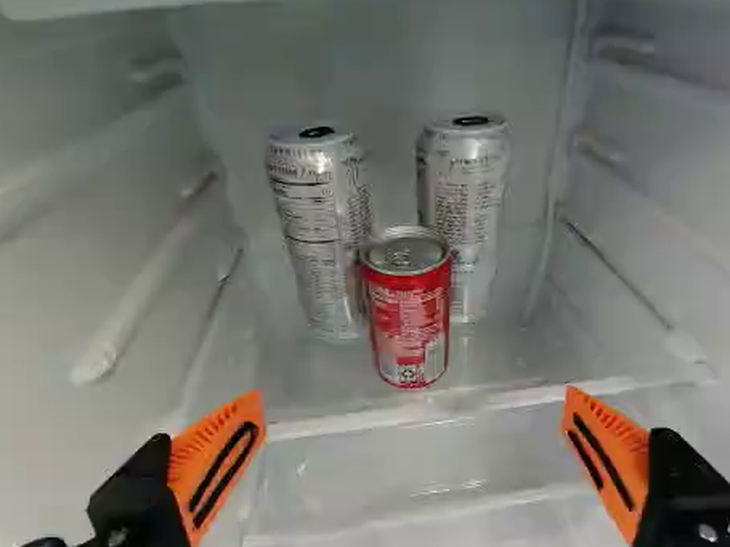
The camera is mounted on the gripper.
Depth estimate for the short red can @ (406, 310), please.
=> Estimated at 223 mm.
Depth estimate for point (693, 273), please.
=> Estimated at 255 mm.
Depth estimate for point (156, 424), please.
=> Estimated at 260 mm.
